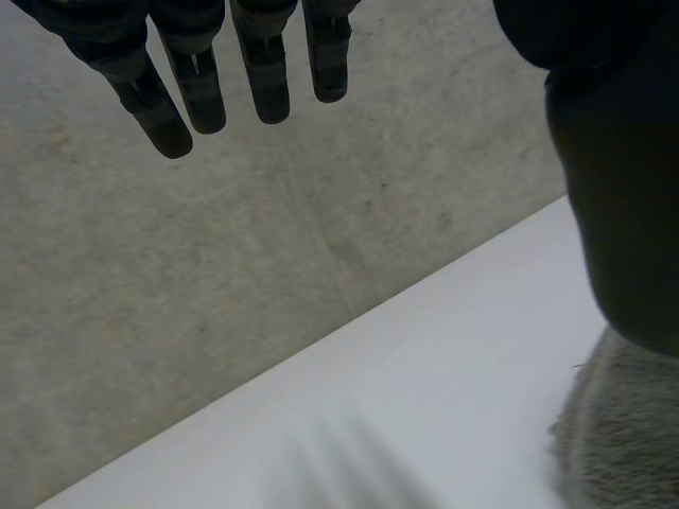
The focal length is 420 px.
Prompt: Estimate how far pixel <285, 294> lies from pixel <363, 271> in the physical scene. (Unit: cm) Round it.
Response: approximately 13 cm

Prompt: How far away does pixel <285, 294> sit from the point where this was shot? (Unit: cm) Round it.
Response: approximately 63 cm

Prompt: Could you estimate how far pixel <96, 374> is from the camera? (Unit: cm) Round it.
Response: approximately 55 cm

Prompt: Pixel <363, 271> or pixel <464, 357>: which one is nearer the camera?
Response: pixel <464, 357>

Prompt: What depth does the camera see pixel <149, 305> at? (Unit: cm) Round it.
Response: approximately 57 cm

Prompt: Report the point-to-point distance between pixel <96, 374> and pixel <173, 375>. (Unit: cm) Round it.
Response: approximately 10 cm

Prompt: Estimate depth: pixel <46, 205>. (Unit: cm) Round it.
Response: approximately 53 cm

